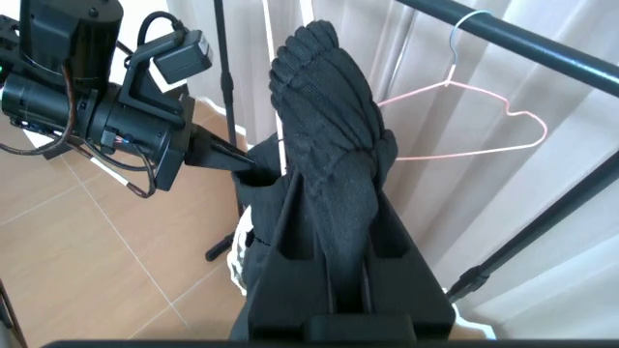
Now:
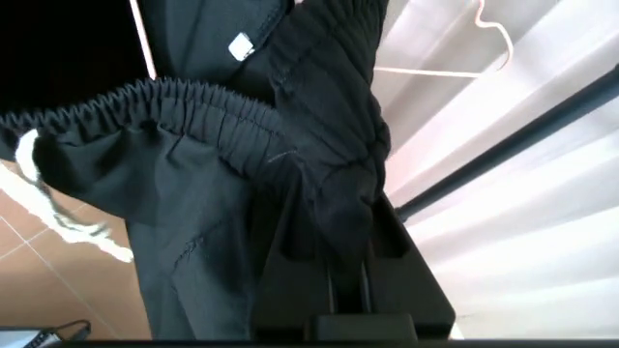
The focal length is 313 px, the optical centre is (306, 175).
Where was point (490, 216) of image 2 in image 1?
[606, 275]
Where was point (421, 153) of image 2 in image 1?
[508, 212]
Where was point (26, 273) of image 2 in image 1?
[170, 330]
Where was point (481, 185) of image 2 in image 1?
[583, 241]
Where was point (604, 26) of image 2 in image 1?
out of view
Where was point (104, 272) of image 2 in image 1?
[225, 332]
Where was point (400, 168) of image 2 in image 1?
[490, 228]
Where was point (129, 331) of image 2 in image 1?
out of view
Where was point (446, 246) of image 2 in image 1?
[560, 310]
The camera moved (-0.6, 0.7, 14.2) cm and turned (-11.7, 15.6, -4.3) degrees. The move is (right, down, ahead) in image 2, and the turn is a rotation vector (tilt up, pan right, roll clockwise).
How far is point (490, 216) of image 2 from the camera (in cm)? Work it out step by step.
Match in image 1: (606, 275)
Lens distortion: too large to triangulate
Depth by eye ≈ 90.4 cm
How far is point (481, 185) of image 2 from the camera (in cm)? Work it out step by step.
Match in image 1: (583, 241)
Lens distortion: too large to triangulate
Depth by eye ≈ 85.6 cm
